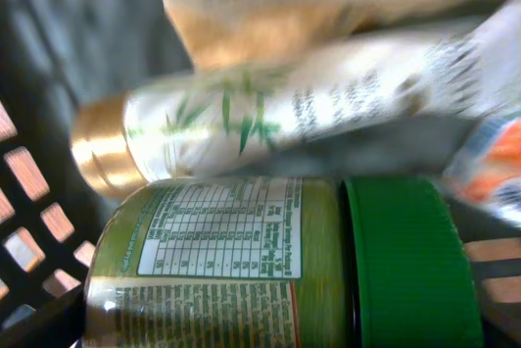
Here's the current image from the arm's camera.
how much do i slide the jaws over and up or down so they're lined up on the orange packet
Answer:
113 mm right and 8 mm up in the gripper frame.
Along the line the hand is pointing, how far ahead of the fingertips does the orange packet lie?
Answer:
Approx. 60 mm.
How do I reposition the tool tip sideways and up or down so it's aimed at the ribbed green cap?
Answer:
You'd go 31 mm right and 24 mm up.
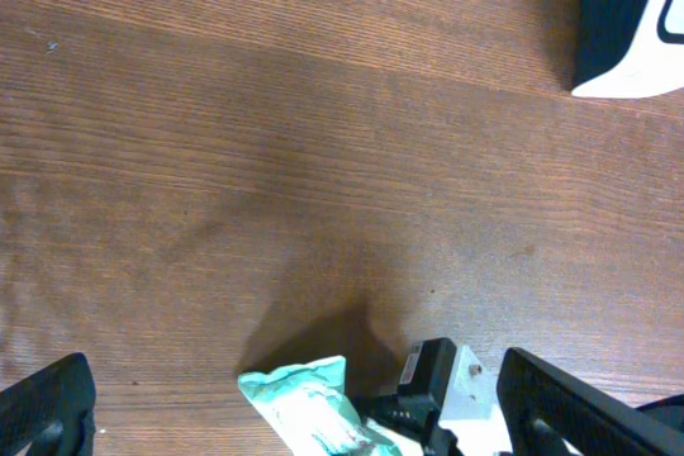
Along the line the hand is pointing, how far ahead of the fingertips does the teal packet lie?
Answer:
Approx. 133 mm.
